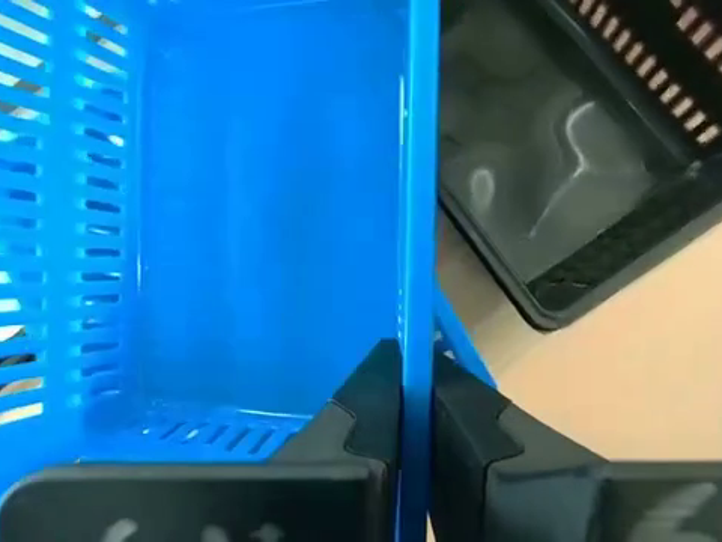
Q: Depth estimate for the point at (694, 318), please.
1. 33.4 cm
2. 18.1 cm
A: 1.
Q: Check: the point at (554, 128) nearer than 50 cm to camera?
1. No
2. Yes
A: 2.
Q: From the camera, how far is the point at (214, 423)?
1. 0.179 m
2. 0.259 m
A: 1.
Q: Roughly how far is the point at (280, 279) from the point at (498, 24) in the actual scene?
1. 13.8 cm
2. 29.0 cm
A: 2.
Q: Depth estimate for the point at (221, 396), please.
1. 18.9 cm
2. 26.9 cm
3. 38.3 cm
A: 1.
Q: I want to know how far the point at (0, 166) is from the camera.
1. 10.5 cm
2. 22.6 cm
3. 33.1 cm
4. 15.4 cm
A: 4.
